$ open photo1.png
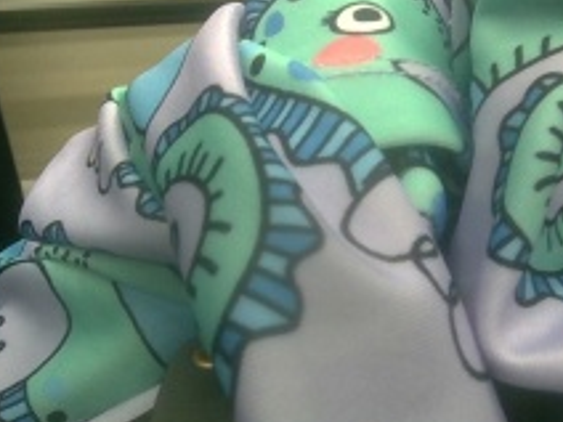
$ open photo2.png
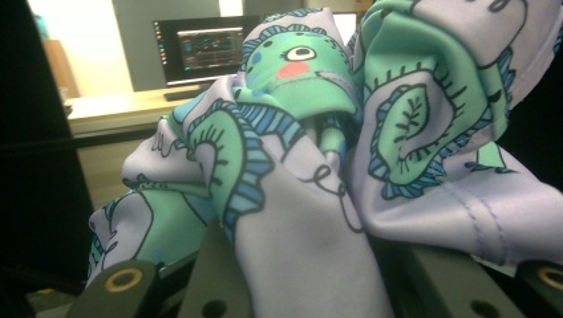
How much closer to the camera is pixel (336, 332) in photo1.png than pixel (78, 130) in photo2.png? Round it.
114 centimetres
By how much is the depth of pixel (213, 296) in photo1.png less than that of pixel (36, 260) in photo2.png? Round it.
97 centimetres
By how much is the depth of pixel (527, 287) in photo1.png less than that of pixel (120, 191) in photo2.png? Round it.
138 centimetres
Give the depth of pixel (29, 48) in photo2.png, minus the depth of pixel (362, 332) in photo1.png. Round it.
79 centimetres
